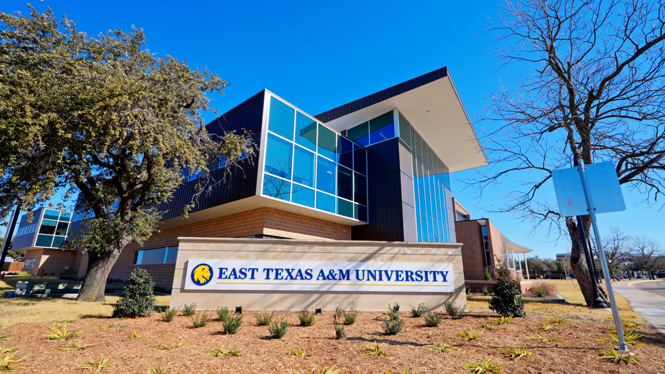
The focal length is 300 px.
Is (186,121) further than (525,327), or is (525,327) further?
(186,121)

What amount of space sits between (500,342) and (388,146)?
45.0ft

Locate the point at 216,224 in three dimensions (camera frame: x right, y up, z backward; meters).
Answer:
(-6.44, -2.09, -16.81)

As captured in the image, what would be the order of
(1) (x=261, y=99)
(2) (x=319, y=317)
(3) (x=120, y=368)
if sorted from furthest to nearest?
(1) (x=261, y=99) → (2) (x=319, y=317) → (3) (x=120, y=368)

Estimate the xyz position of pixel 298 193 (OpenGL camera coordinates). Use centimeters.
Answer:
(-155, -30, -1395)

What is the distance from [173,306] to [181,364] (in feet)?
15.0

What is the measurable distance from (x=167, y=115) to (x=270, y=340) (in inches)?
369

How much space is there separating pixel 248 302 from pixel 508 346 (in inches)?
250

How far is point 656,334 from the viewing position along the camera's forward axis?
564 centimetres

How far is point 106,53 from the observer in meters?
11.9

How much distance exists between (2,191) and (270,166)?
8.98 meters

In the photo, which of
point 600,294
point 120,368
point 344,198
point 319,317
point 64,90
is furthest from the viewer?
point 344,198

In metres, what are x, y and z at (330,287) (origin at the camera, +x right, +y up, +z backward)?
(-0.05, -2.91, -8.82)

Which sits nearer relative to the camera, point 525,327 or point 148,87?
point 525,327

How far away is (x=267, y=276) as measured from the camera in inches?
344

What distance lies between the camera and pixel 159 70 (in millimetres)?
11914

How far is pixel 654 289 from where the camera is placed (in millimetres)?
22688

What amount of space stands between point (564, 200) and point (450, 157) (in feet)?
70.9

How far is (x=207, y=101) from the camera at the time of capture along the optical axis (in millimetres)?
12664

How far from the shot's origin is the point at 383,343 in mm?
5121

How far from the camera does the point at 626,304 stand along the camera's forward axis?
11344 mm

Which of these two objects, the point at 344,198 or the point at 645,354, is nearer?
the point at 645,354

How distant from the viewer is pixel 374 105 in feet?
60.0
